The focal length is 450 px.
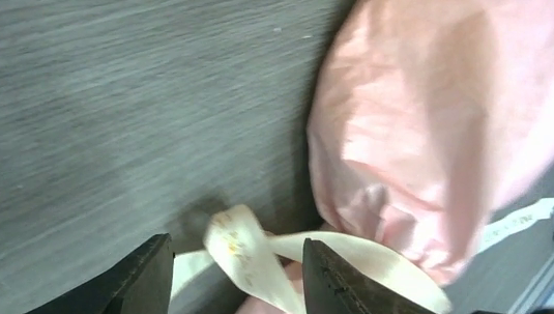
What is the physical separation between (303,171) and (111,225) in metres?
0.11

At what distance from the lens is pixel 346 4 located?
0.26m

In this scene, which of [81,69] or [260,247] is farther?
[260,247]

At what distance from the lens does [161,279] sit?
12.5cm

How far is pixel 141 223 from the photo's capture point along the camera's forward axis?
0.613 feet

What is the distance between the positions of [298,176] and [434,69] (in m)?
0.09

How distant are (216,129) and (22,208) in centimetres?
9.0

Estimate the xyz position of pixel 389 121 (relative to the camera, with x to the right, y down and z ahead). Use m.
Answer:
(0.056, -0.017, 0.233)

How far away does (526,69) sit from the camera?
0.23m

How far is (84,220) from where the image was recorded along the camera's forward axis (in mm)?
169

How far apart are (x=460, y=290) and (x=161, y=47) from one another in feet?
1.23

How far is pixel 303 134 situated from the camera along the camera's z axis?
25.0 centimetres

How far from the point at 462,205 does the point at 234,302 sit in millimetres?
125

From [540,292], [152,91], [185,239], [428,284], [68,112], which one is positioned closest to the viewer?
[68,112]

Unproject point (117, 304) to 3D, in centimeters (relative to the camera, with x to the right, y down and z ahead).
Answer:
(-3.1, 2.9, 8.3)

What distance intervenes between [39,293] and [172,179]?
0.229 feet

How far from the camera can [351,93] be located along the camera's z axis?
0.23m

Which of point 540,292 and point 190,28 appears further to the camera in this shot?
point 540,292

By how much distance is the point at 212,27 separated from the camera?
0.653ft

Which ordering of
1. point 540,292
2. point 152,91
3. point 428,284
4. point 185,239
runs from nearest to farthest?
point 152,91 → point 185,239 → point 428,284 → point 540,292

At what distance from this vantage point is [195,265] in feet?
0.69

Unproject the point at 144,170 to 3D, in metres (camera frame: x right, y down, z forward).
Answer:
(-0.056, 0.006, 0.185)

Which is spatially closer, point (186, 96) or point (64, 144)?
point (64, 144)
